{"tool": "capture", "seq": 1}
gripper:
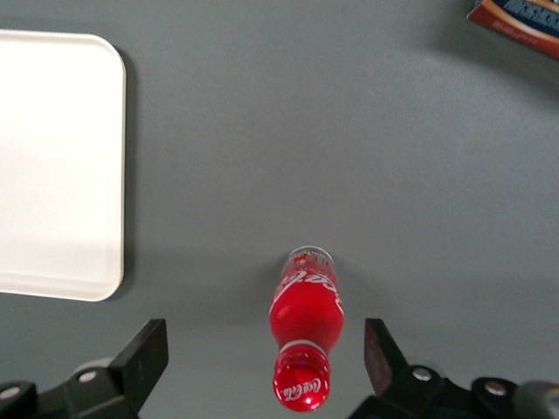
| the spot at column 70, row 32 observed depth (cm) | 32.9 |
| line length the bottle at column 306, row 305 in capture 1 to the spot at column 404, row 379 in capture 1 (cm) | 12.5 |
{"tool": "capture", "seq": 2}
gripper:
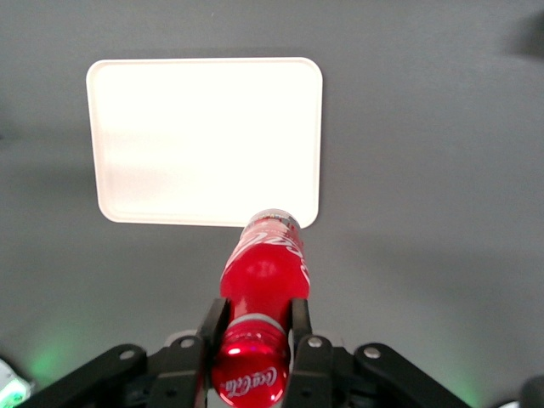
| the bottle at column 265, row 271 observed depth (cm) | 17.1 |
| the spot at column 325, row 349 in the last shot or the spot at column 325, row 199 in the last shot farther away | spot at column 325, row 199 in the last shot |
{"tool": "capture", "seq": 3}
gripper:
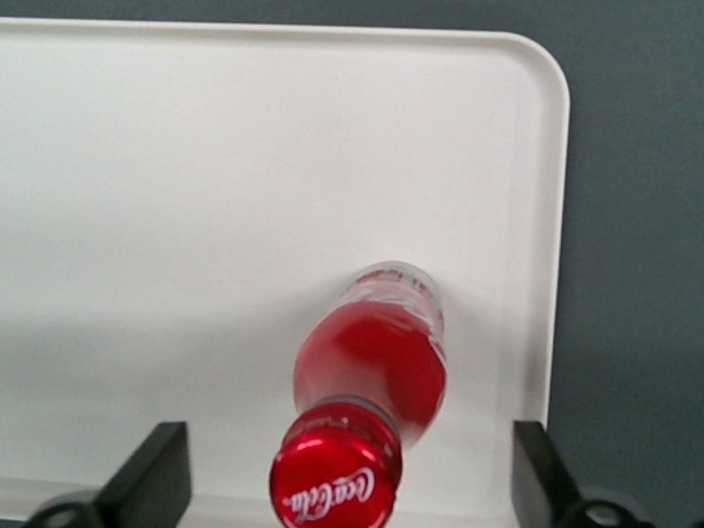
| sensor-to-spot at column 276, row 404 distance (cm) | 32.2 |
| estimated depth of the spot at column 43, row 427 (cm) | 33.7 |
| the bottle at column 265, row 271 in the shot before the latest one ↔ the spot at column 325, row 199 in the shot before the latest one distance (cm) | 38.2 |
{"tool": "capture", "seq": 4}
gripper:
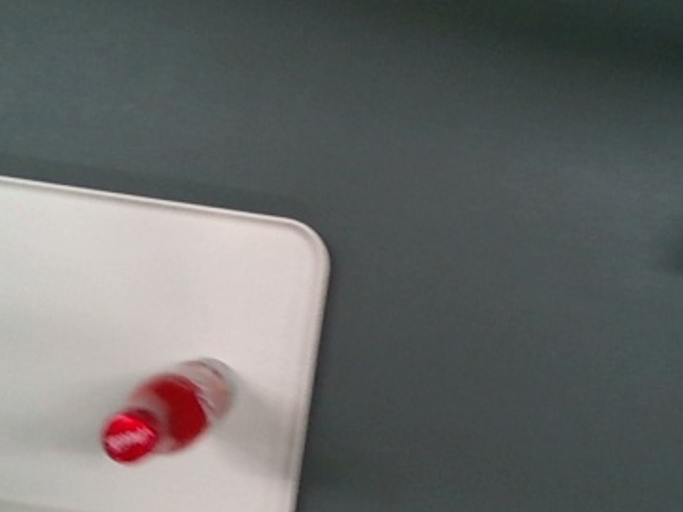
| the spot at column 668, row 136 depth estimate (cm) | 57.0 |
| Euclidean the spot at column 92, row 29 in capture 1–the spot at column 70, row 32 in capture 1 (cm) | 2.3 |
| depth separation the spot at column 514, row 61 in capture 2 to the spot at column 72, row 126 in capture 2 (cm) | 7.2 |
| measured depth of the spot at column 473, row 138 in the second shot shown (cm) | 50.1 |
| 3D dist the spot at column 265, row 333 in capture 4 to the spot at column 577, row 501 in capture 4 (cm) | 28.1 |
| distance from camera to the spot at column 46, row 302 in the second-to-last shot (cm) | 32.8 |
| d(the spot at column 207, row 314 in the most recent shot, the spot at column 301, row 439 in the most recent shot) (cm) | 12.1 |
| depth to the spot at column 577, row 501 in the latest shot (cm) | 55.9 |
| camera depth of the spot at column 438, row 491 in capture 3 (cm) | 31.9 |
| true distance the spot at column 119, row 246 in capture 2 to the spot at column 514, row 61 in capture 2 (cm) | 70.1 |
